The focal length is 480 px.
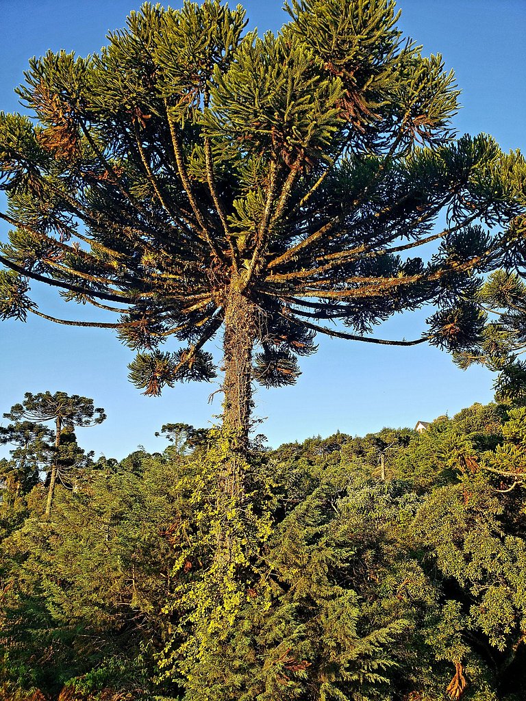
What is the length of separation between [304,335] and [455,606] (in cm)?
637

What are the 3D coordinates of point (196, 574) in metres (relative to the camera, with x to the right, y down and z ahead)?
(-0.96, 3.25, 7.02)

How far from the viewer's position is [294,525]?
6.61 m

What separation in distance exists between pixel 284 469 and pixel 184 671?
3.00 metres

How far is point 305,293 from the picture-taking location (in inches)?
332

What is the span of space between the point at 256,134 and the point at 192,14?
67.6 inches

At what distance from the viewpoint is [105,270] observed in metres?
9.38

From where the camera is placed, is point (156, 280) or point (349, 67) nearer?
point (349, 67)

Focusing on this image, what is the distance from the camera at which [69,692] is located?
475 centimetres

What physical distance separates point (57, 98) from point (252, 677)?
7.54 m

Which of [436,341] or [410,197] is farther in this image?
[436,341]

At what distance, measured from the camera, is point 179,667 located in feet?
19.5

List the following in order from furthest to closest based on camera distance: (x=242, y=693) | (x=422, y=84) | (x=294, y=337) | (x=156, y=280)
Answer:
(x=294, y=337), (x=156, y=280), (x=422, y=84), (x=242, y=693)

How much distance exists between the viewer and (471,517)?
996cm

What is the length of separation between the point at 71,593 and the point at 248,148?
642 centimetres

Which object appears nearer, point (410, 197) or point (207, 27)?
point (207, 27)

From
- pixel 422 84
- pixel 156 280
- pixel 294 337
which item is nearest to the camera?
pixel 422 84

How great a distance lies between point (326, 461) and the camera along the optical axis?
27703mm

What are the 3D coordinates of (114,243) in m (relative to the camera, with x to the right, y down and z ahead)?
(-2.73, -1.96, 8.87)

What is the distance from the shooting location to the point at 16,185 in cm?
714

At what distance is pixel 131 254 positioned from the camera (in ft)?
29.9

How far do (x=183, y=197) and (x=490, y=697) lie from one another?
383 inches

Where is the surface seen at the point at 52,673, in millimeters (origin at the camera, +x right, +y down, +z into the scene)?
(-2304, 3532, 5293)
